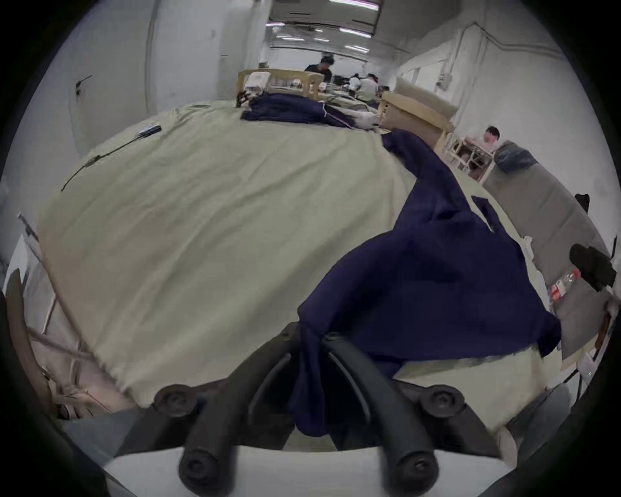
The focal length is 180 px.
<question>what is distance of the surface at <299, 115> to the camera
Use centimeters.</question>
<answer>Around 48.1cm.</answer>
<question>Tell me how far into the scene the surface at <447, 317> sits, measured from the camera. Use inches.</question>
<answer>The depth is 5.5in.</answer>
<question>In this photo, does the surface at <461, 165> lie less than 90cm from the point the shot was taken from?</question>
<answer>no</answer>
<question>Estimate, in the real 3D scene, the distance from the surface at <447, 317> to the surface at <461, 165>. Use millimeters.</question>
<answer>Straight line: 2403mm.</answer>
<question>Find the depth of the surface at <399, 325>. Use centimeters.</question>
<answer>Maybe 13.4cm.</answer>
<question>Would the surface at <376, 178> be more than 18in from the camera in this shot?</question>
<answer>no</answer>
